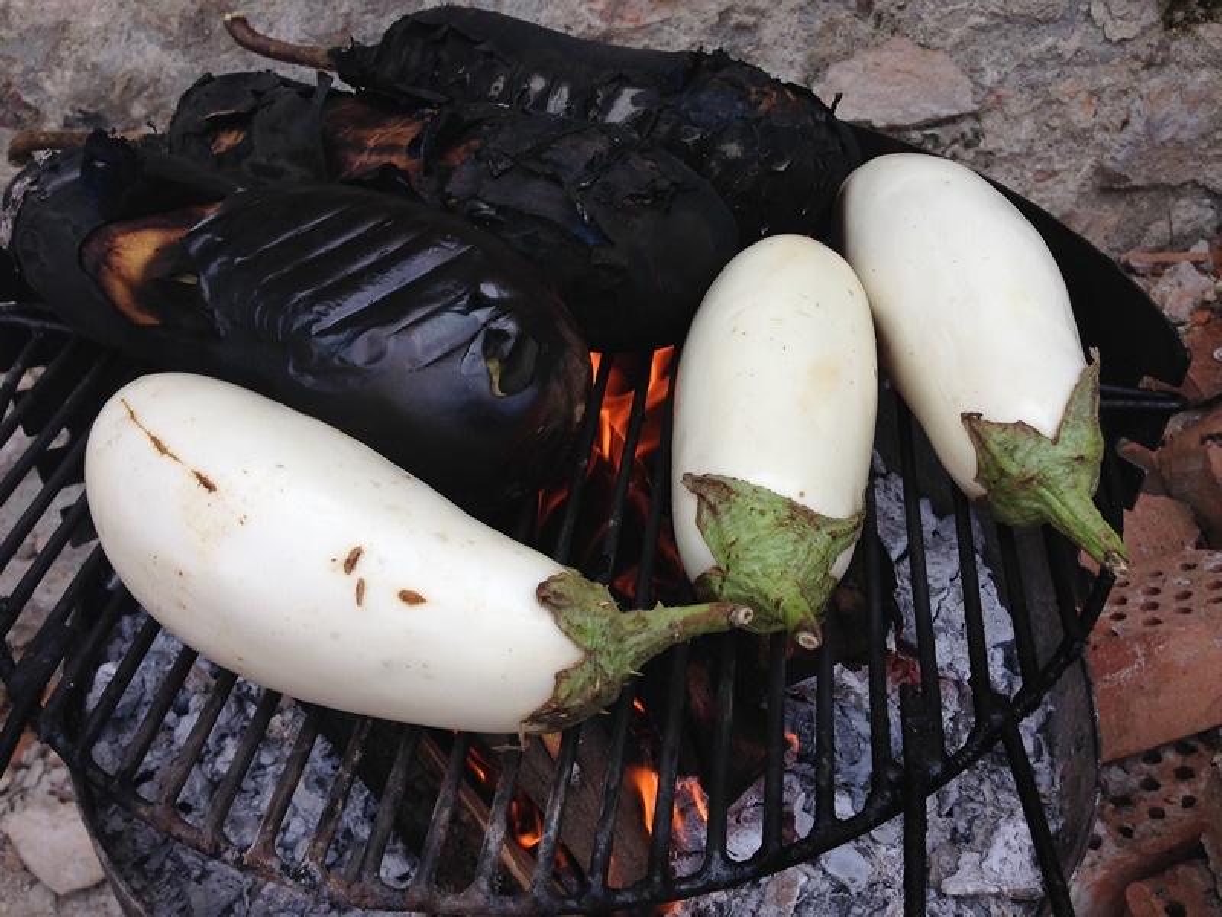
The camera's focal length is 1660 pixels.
distance between the grill grate bar at x=918, y=581 and the charred black eggplant at x=491, y=182 (inches) = 7.6
depth of the white eggplant at x=347, y=570 (inches) = 18.5
the green eggplant calyx at x=614, y=644 camera distance (inches) = 18.7
the grill grate bar at x=918, y=581 camera range (inches) = 20.7
